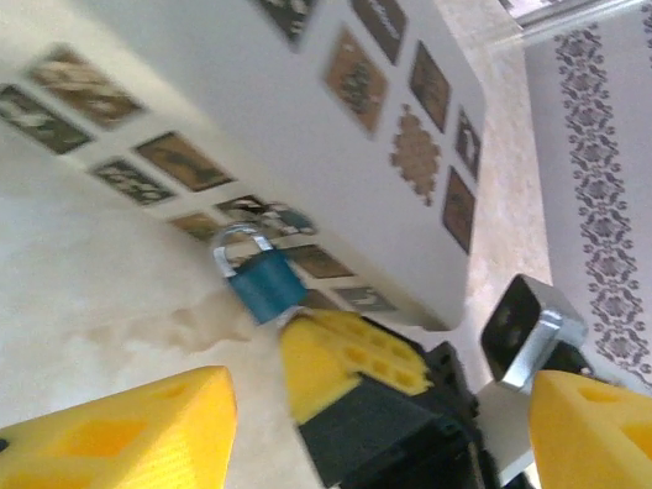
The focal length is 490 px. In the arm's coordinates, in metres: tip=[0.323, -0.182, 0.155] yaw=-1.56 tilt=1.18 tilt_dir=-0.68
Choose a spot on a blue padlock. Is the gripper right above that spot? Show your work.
Blue padlock: pixel (264, 283)
Going straight down, the gripper lands at: (39, 385)
Gap right in the image ≈ 0.050 m
Gap up in the image ≈ 0.039 m
Image right, in the arm's axes = (cos(yaw), sin(yaw)) = (cos(-1.56), sin(-1.56)) = (0.011, -1.000)
Image up, in the arm's axes = (-sin(yaw), cos(yaw)) = (1.000, 0.011)
Move = gap right · image right + gap up · image up = 0.050 · (0.011, -1.000) + 0.039 · (1.000, 0.011) = (0.040, -0.050) m
New position = tip + move = (0.323, -0.182) + (0.040, -0.050) = (0.363, -0.232) m
Length of the move = √(0.040² + (-0.050)²) = 0.064 m
Lined up (within 0.02 m)? 0.064 ≥ 0.02, so no
